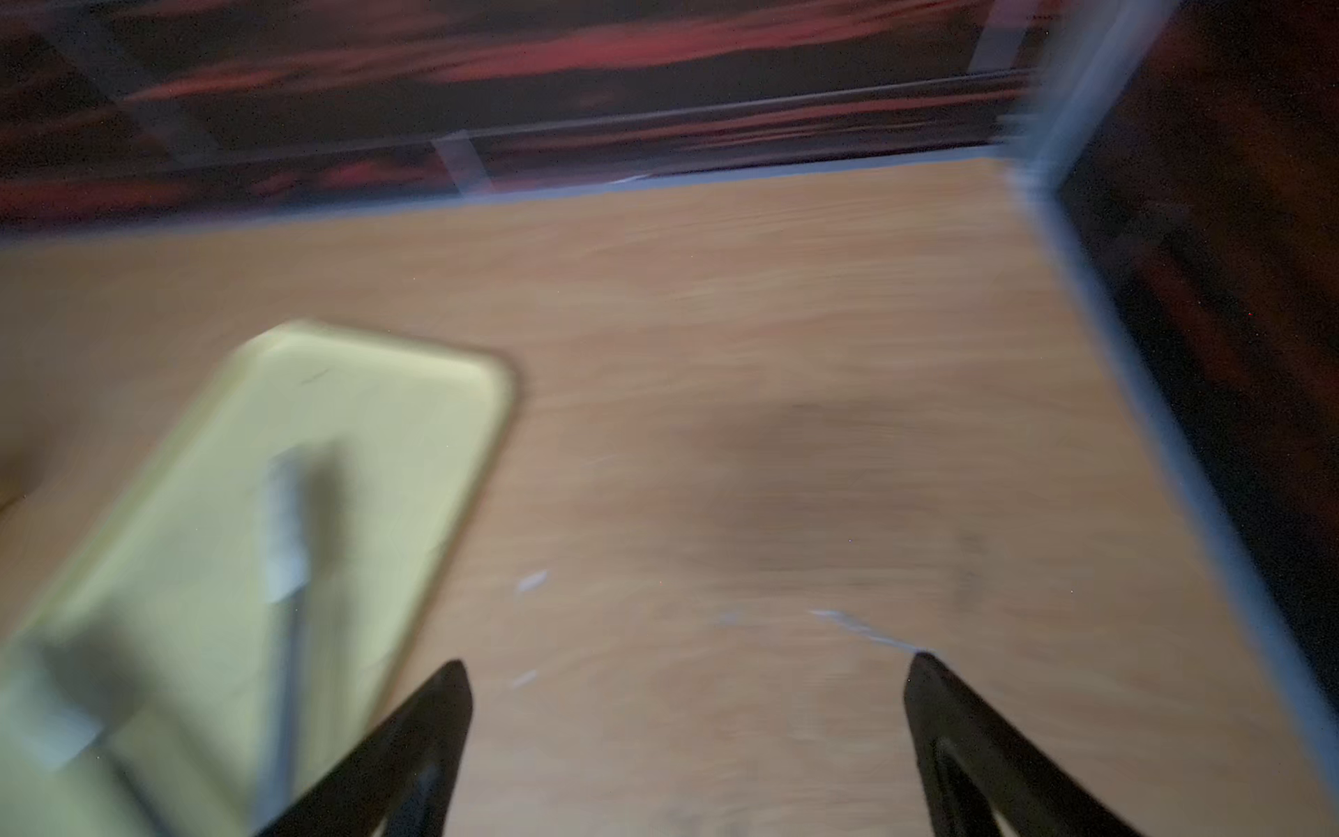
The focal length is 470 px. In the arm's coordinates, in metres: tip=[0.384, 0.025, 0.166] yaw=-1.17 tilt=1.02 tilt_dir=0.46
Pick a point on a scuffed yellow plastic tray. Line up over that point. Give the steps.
Scuffed yellow plastic tray: at (392, 411)
Where the gripper would land: (705, 706)
Gap right in the picture ≈ -0.209 m
Gap up in the picture ≈ 0.159 m
Picture right, in the arm's axes = (cos(yaw), sin(yaw)) = (cos(-1.17), sin(-1.17)) = (0.390, -0.921)
Picture up, in the arm's axes = (-sin(yaw), cos(yaw)) = (0.921, 0.390)
Move = gap right × picture right + gap up × picture up = -0.209 × (0.390, -0.921) + 0.159 × (0.921, 0.390) = (0.065, 0.254) m
New position = tip + move = (0.384, 0.025) + (0.065, 0.254) = (0.449, 0.279) m
Distance to move = √(0.065² + 0.254²) = 0.262 m
Lined up to begin with (within 0.02 m)? 0.262 ≥ 0.02, so no
